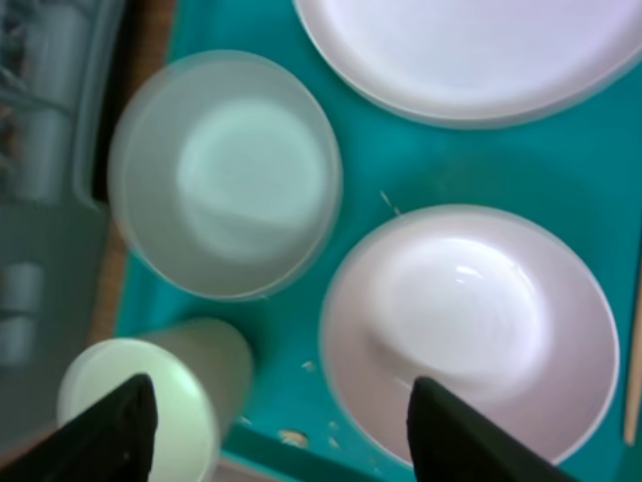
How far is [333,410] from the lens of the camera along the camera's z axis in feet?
0.839

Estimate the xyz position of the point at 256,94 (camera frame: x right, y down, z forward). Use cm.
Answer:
(-3.6, -8.0, 23.5)

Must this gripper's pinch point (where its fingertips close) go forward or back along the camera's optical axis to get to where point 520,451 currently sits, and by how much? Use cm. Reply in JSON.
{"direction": "back", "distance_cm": 3.0}

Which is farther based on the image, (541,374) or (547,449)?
(541,374)

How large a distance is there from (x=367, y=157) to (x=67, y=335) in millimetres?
216

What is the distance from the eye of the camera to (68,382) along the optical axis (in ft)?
0.619

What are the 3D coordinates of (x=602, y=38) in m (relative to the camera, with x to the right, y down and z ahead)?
(0.129, -0.094, 0.212)

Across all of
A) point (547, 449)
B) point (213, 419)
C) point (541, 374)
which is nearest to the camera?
point (213, 419)

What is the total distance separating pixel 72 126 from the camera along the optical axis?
22.4cm

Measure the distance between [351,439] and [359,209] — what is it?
0.439ft

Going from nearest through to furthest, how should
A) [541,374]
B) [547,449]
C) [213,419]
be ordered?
[213,419] → [547,449] → [541,374]

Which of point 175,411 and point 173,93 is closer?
point 175,411

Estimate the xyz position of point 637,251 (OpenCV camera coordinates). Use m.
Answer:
(0.151, 0.005, 0.223)

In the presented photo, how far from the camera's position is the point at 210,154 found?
25.2cm

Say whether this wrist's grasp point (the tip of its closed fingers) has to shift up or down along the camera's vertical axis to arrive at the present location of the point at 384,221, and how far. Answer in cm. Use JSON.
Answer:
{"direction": "up", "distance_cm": 4.5}

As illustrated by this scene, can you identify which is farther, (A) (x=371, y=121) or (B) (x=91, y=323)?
(B) (x=91, y=323)

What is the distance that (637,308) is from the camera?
223 millimetres

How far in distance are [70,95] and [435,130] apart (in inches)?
7.61

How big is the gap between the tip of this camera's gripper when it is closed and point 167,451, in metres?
0.124

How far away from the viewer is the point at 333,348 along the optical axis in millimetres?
219

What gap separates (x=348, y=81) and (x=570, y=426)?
0.625ft

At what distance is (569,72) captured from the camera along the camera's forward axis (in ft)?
0.702

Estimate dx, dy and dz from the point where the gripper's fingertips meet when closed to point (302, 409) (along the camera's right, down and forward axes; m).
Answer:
(-0.002, 0.066, 0.165)

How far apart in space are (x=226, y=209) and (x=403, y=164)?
0.104 metres

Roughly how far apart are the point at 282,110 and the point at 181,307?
135 millimetres

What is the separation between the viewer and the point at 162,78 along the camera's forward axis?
21.3cm

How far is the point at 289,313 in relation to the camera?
255 millimetres
